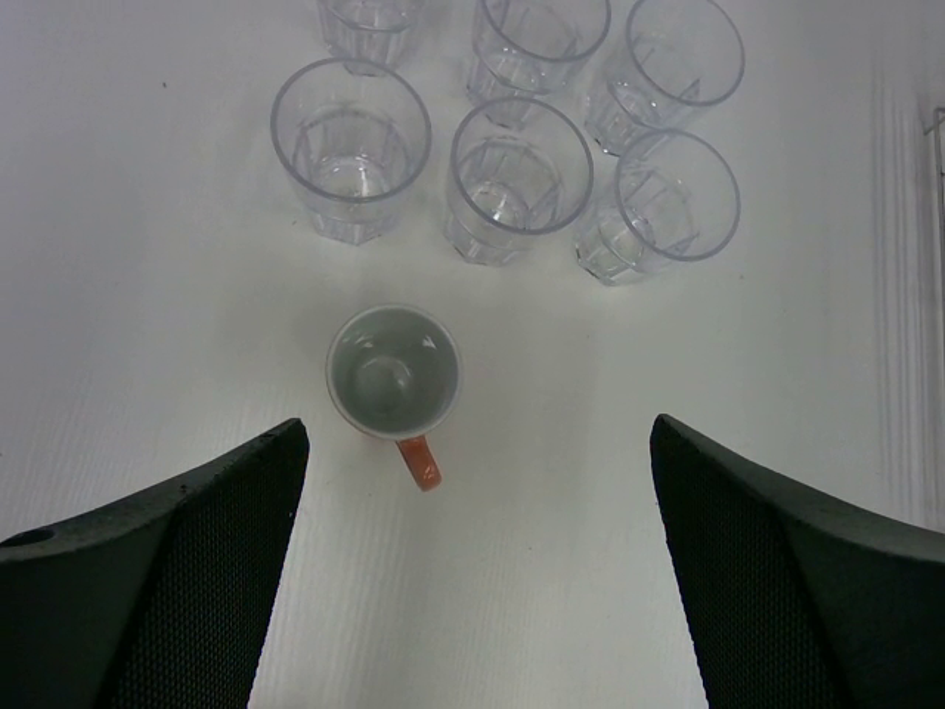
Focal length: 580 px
How far does the hand need to go straight ahead to be even with the salmon-orange mug?
(A) 3.0 in (B) 6.0 in
B
Before grasping the salmon-orange mug, does the gripper need to go left?
(A) No (B) Yes
B
